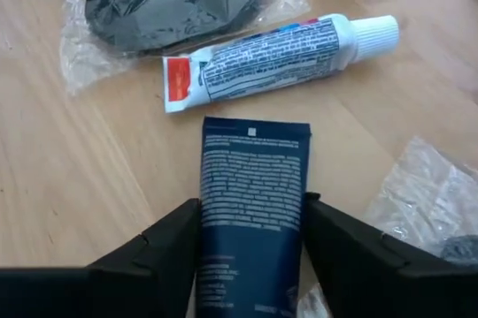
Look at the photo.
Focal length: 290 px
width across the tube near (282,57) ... 21 millimetres
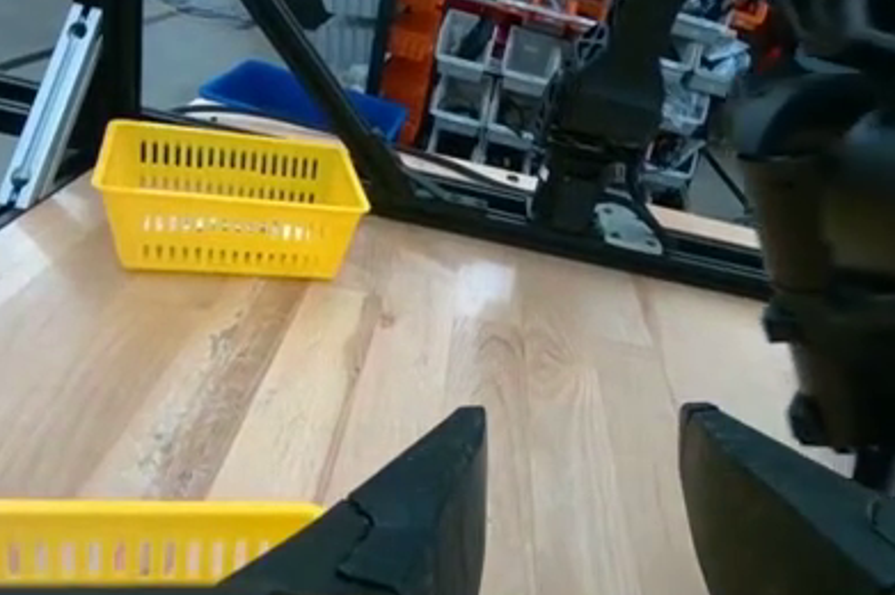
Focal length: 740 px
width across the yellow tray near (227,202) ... 148 millimetres
